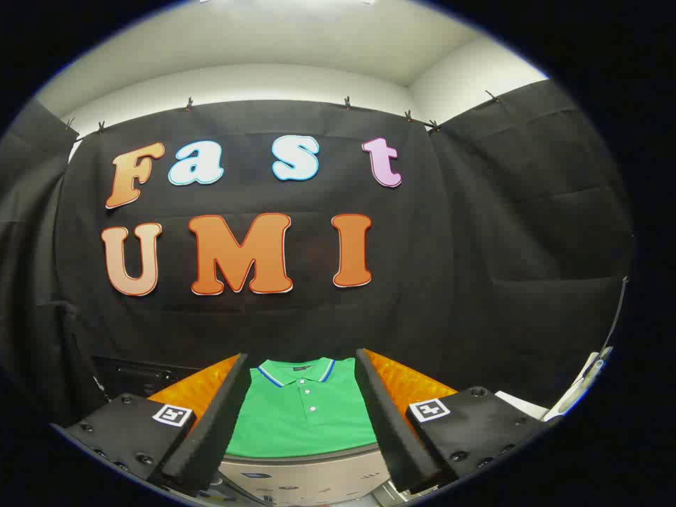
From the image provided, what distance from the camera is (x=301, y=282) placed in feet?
2.834

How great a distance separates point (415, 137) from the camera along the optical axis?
44.21 inches

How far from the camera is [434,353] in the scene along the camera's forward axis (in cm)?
105.7

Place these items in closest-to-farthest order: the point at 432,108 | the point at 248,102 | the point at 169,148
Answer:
the point at 169,148 < the point at 248,102 < the point at 432,108

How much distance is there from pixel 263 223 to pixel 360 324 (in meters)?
0.624

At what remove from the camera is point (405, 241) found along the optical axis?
3.380 ft

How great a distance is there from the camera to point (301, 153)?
898 mm

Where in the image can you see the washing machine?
[303,475]

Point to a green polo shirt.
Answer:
(303, 415)

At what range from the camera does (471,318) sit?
0.960 m

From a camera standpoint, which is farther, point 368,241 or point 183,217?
point 368,241

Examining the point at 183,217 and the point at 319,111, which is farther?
the point at 319,111

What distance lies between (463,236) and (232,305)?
3.683ft

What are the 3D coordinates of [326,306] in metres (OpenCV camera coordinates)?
(-0.043, 0.245, 0.893)

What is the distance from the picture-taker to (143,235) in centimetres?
65.3

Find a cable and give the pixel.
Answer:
(615,321)

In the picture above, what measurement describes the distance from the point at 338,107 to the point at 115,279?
4.825 ft

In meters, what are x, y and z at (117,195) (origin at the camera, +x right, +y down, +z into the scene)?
(-0.955, -0.312, 0.600)

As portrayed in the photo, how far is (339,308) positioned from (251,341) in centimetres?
38.8

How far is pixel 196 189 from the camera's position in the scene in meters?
0.744
